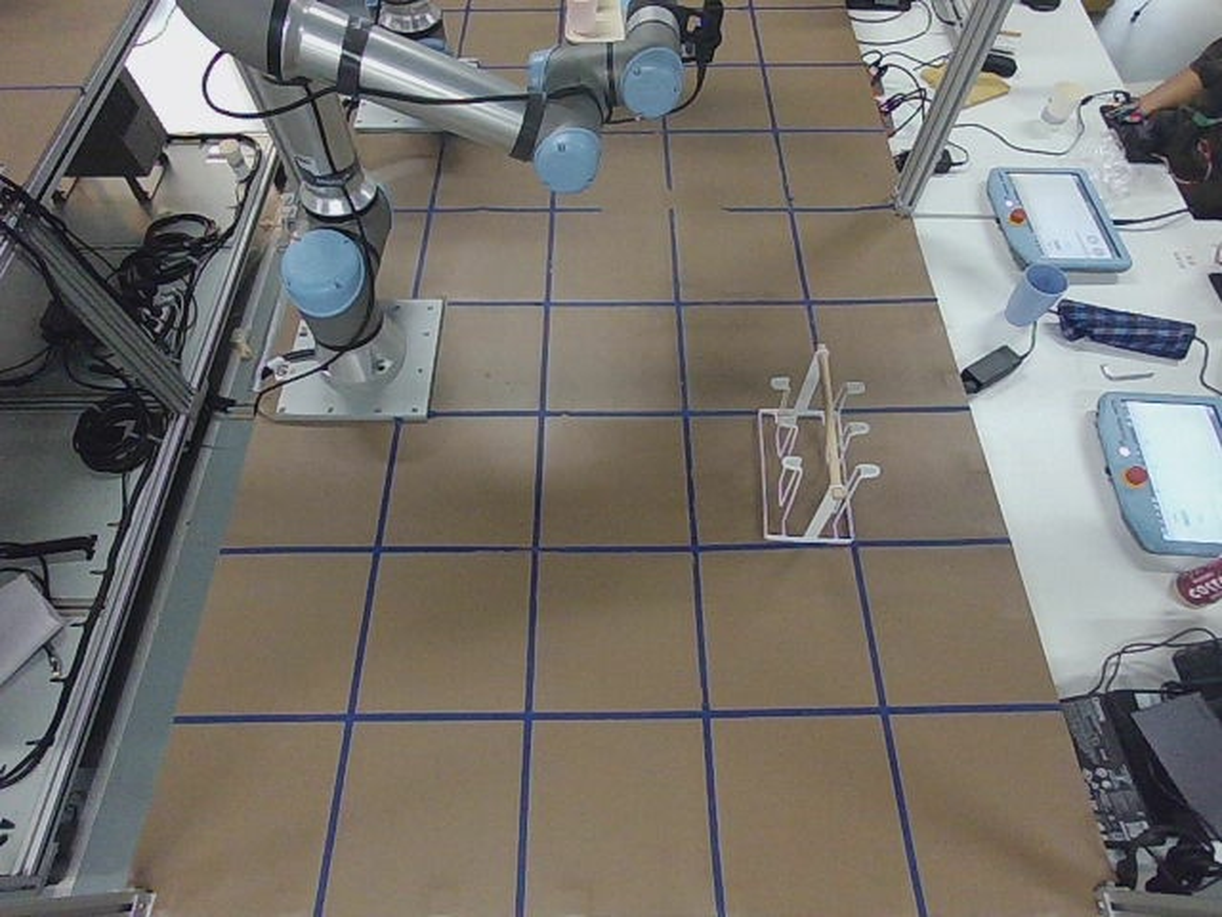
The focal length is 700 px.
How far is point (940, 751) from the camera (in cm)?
91.6
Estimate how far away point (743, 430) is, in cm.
115.8
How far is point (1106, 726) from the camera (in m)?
0.933
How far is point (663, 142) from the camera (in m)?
1.515
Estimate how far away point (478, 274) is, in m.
1.340
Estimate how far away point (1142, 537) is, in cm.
112.2
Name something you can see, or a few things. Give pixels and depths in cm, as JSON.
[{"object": "white dish rack", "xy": [812, 484], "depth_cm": 110.7}, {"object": "aluminium frame post", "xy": [974, 42], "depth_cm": 110.7}, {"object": "folded blue plaid umbrella", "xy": [1137, 331], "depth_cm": 130.7}, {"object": "blue cup on desk", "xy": [1039, 287], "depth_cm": 130.0}]
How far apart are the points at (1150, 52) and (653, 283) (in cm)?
317.6
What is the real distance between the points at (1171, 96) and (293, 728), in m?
2.463
